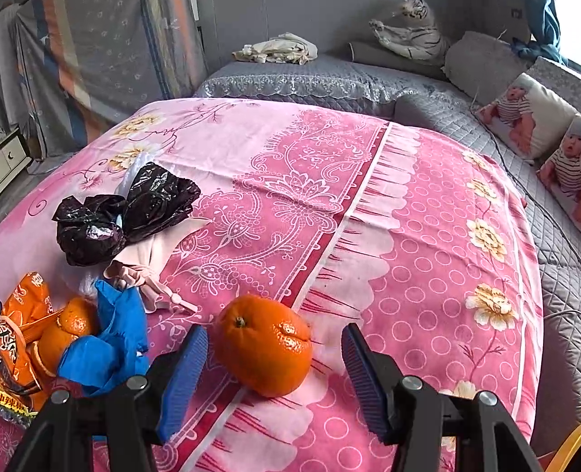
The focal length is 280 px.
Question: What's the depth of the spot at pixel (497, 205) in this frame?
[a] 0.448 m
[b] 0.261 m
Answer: b

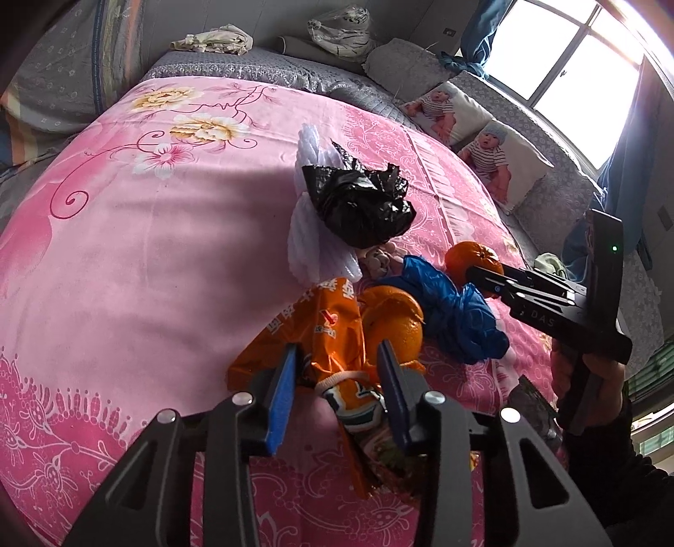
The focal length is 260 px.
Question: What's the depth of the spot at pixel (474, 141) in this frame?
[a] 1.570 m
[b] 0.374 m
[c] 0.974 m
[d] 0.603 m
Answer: c

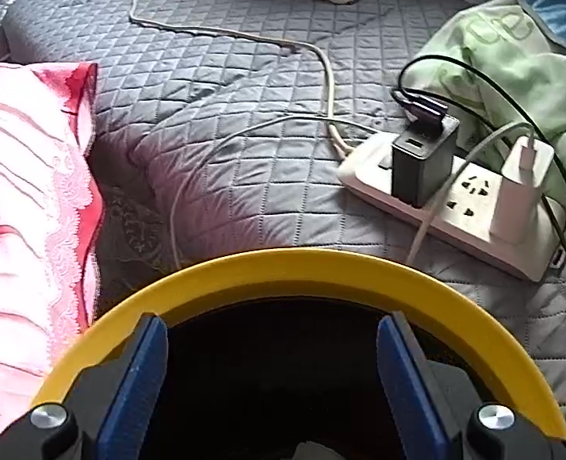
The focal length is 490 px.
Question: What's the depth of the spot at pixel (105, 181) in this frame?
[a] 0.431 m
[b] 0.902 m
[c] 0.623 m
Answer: c

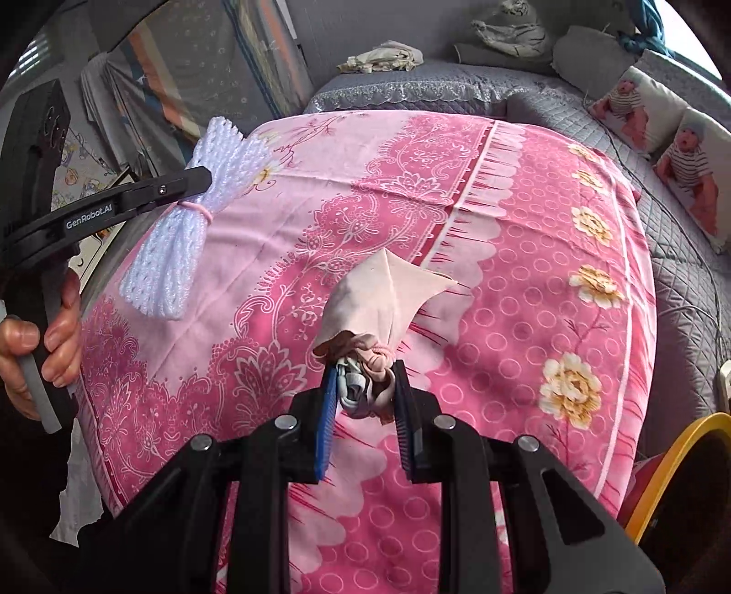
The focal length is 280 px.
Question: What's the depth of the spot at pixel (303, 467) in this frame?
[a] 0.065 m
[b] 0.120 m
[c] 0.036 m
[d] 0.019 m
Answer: a

